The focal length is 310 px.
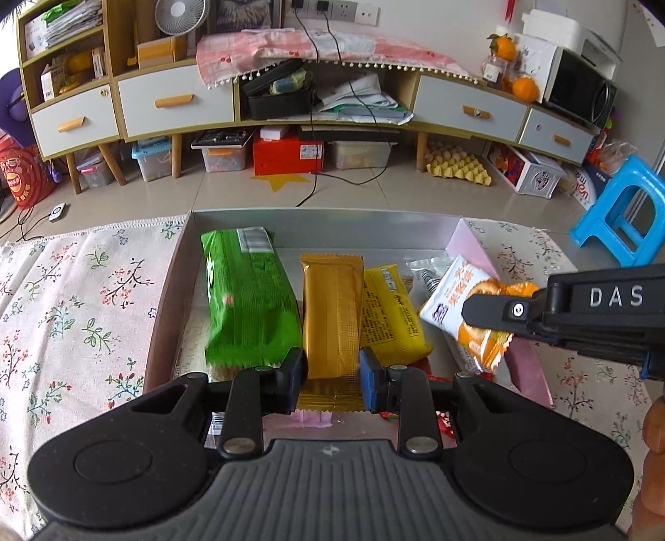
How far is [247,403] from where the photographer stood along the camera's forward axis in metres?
0.077

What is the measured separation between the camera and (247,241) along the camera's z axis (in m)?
0.195

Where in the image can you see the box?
(324, 224)

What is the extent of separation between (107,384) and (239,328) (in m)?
0.133

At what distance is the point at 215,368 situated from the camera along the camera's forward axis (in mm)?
142

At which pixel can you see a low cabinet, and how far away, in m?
(174, 99), 0.704 m

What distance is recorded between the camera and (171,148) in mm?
859

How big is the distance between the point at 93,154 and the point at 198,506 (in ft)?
4.055

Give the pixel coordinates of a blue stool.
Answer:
(624, 217)

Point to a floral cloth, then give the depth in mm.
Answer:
(70, 300), 214 mm

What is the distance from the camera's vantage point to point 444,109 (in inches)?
33.86

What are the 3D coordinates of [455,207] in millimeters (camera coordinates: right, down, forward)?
(422, -255, 963)

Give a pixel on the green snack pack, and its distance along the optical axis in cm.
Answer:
(247, 300), 15.9 cm

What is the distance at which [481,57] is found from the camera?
35.60 inches

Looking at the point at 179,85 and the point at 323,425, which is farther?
the point at 179,85

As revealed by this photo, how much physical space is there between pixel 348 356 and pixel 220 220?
0.563 feet

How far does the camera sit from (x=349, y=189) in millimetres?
951

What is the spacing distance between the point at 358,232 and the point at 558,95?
3.825 feet

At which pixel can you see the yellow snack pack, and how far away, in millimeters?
[390, 312], 197 millimeters

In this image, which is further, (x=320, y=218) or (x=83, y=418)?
(x=320, y=218)

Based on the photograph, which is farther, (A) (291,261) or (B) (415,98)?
(B) (415,98)

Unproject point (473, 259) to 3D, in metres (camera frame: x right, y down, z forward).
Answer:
(0.131, -0.021, 0.262)

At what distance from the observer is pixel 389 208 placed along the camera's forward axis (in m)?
0.913
